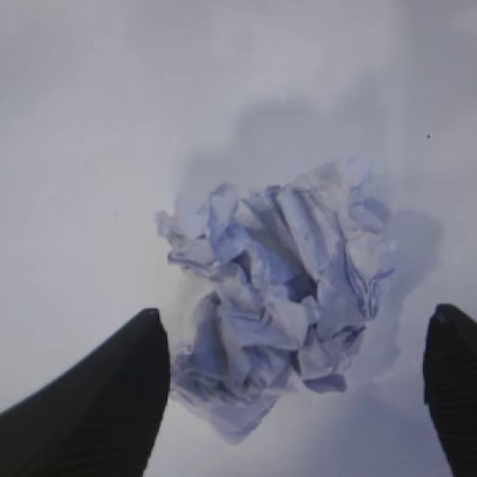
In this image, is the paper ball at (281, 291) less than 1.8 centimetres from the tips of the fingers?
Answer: Yes.
